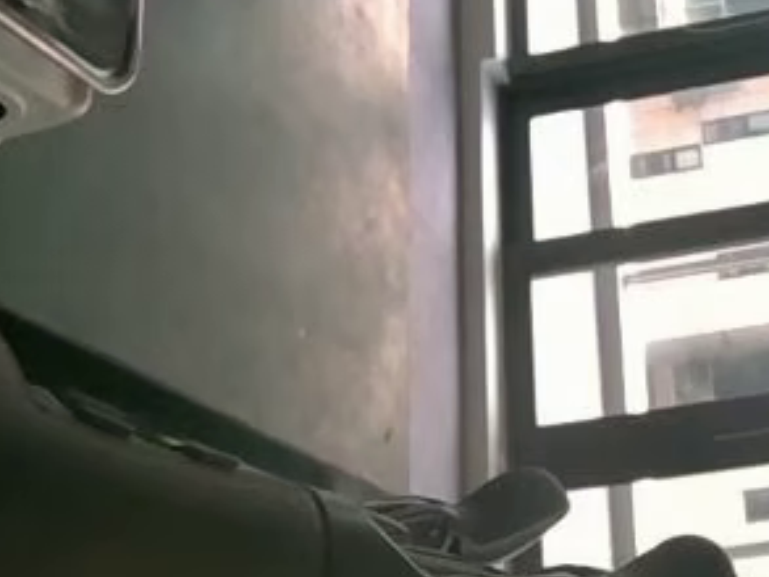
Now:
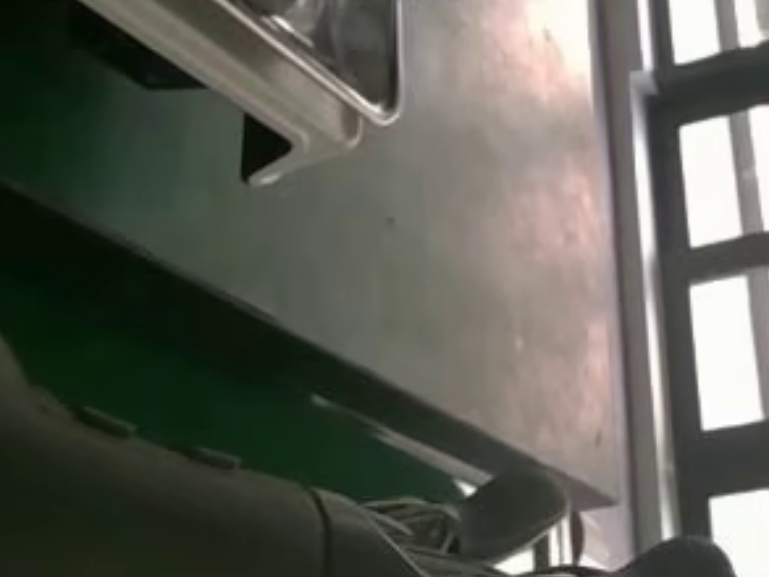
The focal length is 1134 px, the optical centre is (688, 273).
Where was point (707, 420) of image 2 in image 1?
[542, 417]
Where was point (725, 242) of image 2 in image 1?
[571, 237]
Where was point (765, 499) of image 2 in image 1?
[600, 498]
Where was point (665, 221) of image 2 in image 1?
[510, 213]
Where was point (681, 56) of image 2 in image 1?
[536, 46]
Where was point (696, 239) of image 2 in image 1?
[541, 233]
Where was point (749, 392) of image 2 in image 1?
[589, 389]
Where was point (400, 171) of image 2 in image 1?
[165, 147]
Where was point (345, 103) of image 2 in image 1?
[67, 69]
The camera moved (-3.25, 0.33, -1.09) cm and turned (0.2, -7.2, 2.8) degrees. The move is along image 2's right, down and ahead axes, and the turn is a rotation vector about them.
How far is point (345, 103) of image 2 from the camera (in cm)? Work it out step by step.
Same point in image 1: (67, 69)
Lens distortion: small
Without the rotation = (67, 69) rotated by (-0.2, 7.2, -2.8) degrees = (233, 110)
Parallax in x = 233 − 345 = -112 px
Pixels from centre = 233 − 688 = -455 px
Depth = (focal length × move right − pixels from centre × move ahead) / parallax = (1134 × (-3.25) − (-455) × (-1.09)) / (-112) = (-3685.5 − 495.95) / (-112) = -4181.45 / (-112) = 37.3 cm
